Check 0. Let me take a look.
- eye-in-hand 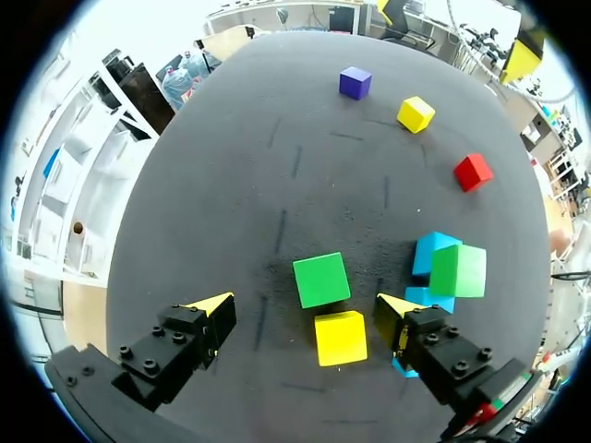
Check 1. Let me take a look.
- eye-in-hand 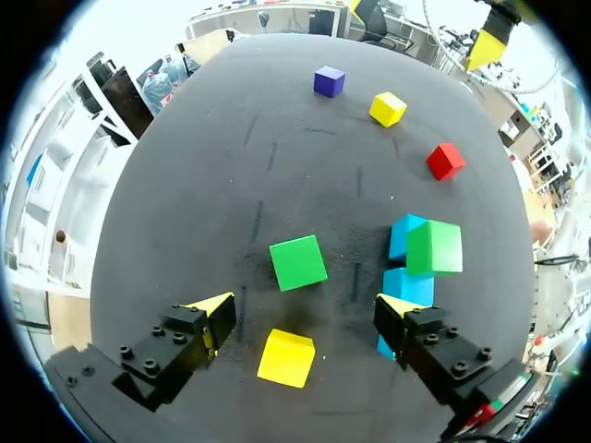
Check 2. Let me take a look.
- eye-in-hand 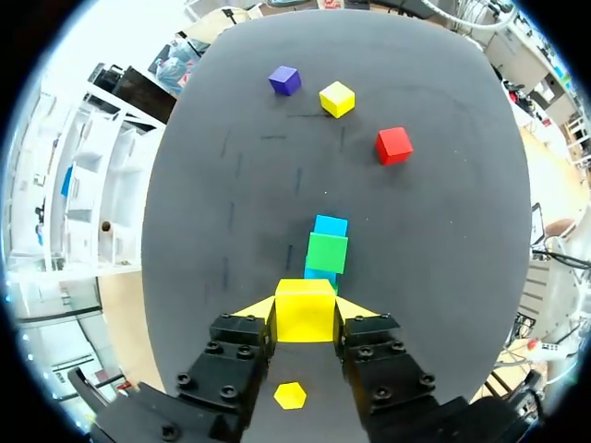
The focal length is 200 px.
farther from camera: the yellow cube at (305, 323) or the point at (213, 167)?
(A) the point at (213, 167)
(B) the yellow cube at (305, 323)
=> A
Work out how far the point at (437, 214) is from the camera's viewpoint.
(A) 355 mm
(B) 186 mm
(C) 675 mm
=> B
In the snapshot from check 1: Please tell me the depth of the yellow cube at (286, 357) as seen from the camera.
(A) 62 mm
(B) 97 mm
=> B
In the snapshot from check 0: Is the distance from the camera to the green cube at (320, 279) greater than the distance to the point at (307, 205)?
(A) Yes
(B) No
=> B
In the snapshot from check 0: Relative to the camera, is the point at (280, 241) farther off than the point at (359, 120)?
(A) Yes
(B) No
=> B
